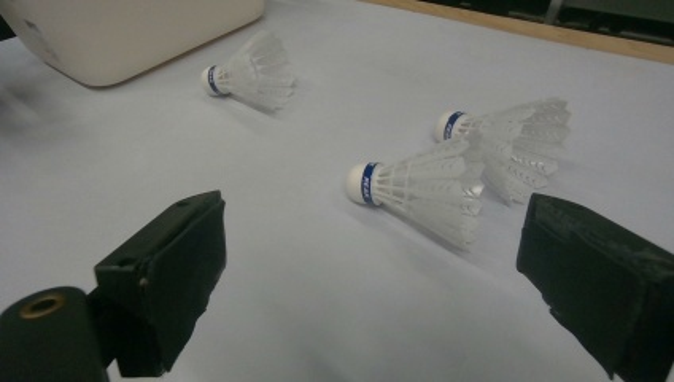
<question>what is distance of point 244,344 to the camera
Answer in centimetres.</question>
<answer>16.8 cm</answer>
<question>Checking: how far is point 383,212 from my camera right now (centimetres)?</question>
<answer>21.9 cm</answer>
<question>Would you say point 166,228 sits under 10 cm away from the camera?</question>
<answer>yes</answer>
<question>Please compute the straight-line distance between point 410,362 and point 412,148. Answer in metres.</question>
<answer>0.152 m</answer>
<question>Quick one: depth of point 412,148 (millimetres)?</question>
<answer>261 mm</answer>
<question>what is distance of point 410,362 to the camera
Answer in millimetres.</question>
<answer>159 mm</answer>
